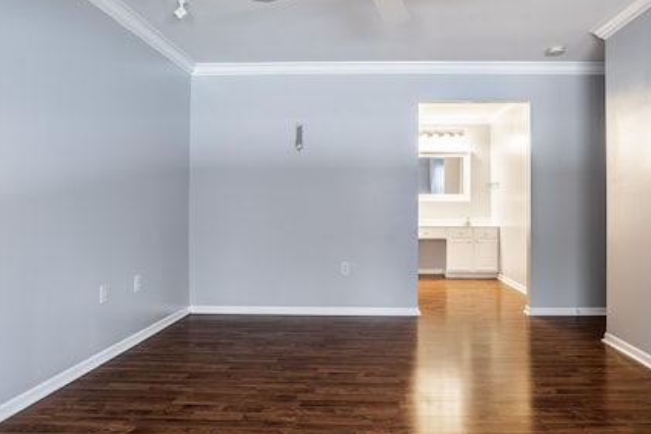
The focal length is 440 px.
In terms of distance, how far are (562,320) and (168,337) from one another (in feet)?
11.1

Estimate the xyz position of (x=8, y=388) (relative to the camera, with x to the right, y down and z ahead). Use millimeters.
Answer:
(-1517, 835, 2369)

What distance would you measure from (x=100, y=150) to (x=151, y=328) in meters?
1.50

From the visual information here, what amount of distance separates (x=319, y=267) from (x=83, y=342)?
6.59ft

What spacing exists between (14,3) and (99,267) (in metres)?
1.53

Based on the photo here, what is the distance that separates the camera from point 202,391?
2.57 m

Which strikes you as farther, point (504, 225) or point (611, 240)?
point (504, 225)

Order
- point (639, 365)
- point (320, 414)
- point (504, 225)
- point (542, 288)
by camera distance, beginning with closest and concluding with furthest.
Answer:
point (320, 414) → point (639, 365) → point (542, 288) → point (504, 225)

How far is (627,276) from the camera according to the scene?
2.84m

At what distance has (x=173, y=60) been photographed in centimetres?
407

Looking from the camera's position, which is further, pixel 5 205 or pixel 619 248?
pixel 619 248

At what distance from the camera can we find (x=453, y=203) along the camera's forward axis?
6.66 meters

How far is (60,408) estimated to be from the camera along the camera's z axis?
2425 mm

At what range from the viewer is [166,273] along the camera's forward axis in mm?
4029

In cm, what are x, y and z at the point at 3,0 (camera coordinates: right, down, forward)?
(-150, -103, 230)

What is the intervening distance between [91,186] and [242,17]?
5.17 feet

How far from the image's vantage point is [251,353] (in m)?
3.22

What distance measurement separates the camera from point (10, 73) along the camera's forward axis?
7.69 ft

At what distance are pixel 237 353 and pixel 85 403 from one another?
0.98 m

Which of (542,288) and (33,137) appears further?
(542,288)

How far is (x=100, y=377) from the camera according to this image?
2848 mm

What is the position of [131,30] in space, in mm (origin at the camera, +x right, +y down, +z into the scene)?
(-1373, -1357, 3388)

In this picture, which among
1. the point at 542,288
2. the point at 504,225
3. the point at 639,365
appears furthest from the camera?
the point at 504,225
